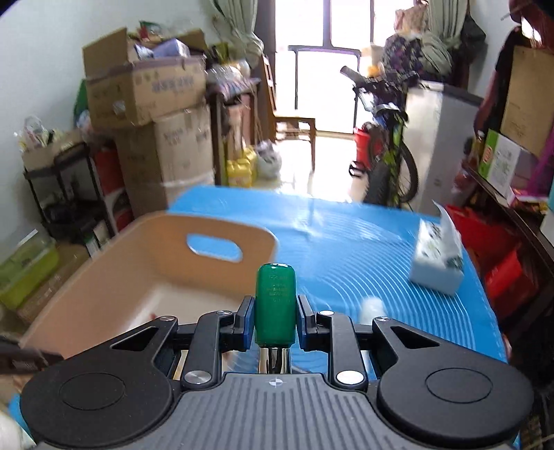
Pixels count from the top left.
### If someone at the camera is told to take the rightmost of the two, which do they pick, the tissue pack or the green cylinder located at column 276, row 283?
The tissue pack

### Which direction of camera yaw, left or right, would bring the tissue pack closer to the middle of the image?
Right

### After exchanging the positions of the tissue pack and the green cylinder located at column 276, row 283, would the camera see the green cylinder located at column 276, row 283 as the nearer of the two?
No

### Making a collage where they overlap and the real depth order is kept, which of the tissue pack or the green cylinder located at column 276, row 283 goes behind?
The tissue pack

